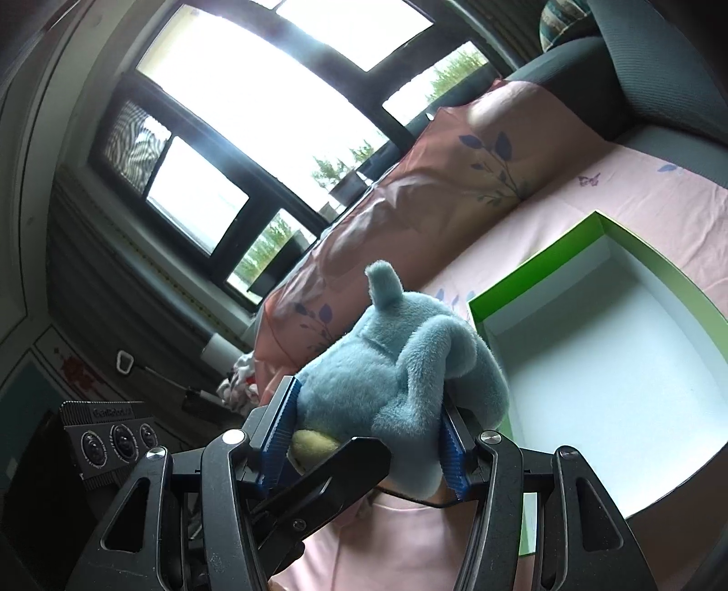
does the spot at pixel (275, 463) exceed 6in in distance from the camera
No.

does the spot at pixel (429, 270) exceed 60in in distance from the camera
No.

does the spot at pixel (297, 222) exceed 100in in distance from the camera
No.

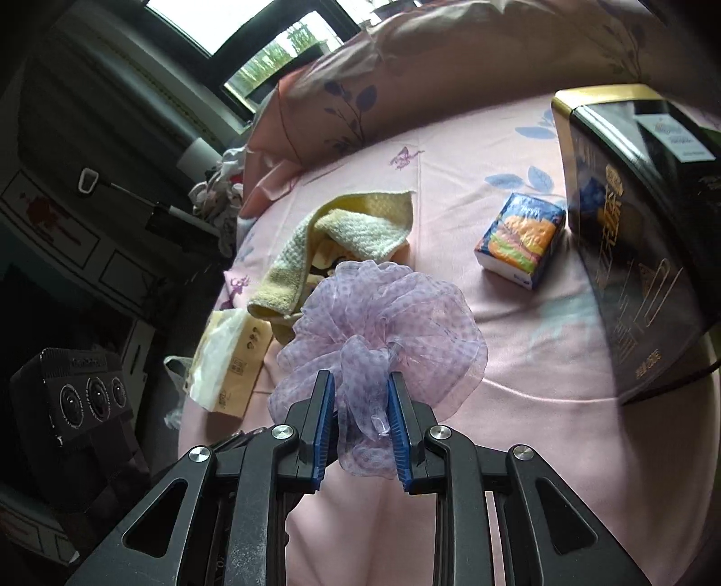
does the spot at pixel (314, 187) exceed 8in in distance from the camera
Yes.

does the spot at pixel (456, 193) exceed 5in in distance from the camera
Yes.

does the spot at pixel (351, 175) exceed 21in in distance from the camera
No.

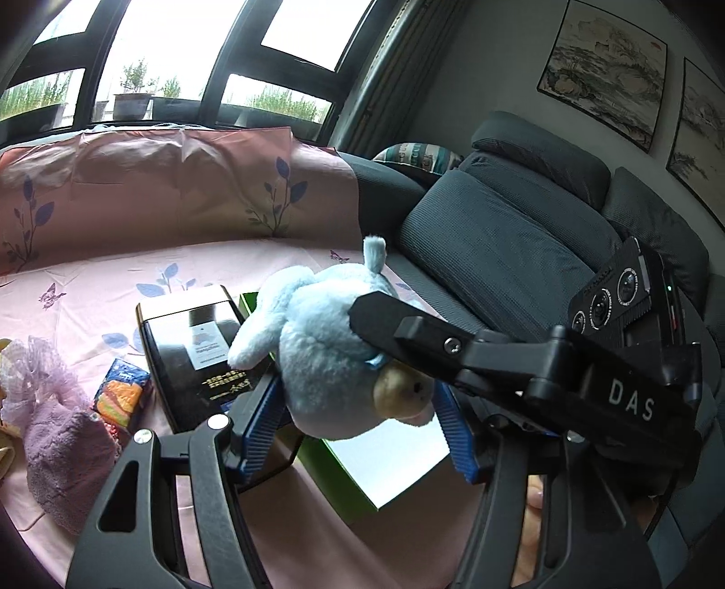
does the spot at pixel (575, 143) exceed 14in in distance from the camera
Yes.

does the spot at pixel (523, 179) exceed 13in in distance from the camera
Yes.

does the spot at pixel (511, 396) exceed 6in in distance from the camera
No.

